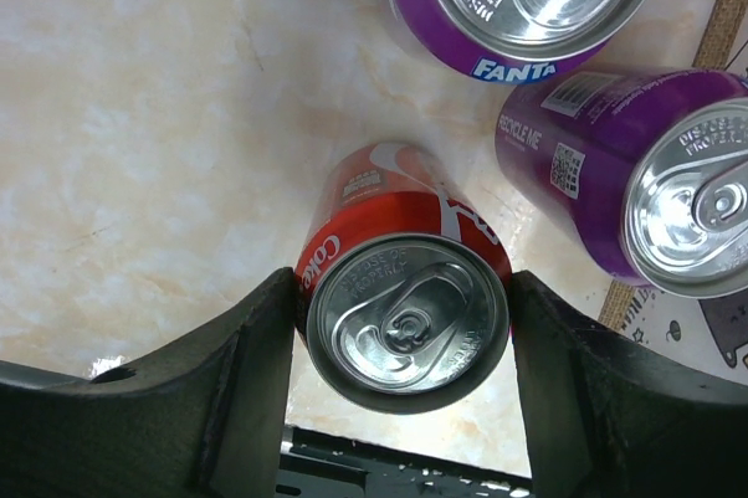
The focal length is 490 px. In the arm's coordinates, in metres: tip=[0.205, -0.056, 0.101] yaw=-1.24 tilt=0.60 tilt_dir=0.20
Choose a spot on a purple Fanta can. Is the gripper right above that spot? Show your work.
Purple Fanta can: at (664, 168)
Spot straight below the gripper: (407, 284)
Offset right in the image ~ 0.063 m
Offset up in the image ~ 0.039 m
Image right, in the arm's axes = (cos(yaw), sin(yaw)) = (cos(-1.24), sin(-1.24)) = (0.325, -0.946)
Image up, in the arm's axes = (-sin(yaw), cos(yaw)) = (0.946, 0.325)
Move = offset right * image right + offset up * image up = 0.063 * (0.325, -0.946) + 0.039 * (0.946, 0.325) = (0.057, -0.047) m
Target = tip + move = (0.205, -0.056) + (0.057, -0.047) = (0.262, -0.103) m
Length of the move = sqrt(0.057**2 + (-0.047)**2) = 0.074 m
Lined up (within 0.02 m)? 0.074 >= 0.02, so no
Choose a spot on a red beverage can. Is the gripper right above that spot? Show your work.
Red beverage can: at (404, 271)
Spot straight below the gripper: (407, 284)
Offset right in the image ~ -0.002 m
Offset up in the image ~ 0.015 m
Image right, in the arm's axes = (cos(yaw), sin(yaw)) = (cos(-1.24), sin(-1.24)) = (0.325, -0.946)
Image up, in the arm's axes = (-sin(yaw), cos(yaw)) = (0.946, 0.325)
Move = offset right * image right + offset up * image up = -0.002 * (0.325, -0.946) + 0.015 * (0.946, 0.325) = (0.014, 0.007) m
Target = tip + move = (0.205, -0.056) + (0.014, 0.007) = (0.219, -0.049) m
Length of the move = sqrt(0.014**2 + 0.007**2) = 0.016 m
Lined up (within 0.02 m)? 0.016 < 0.02, so yes
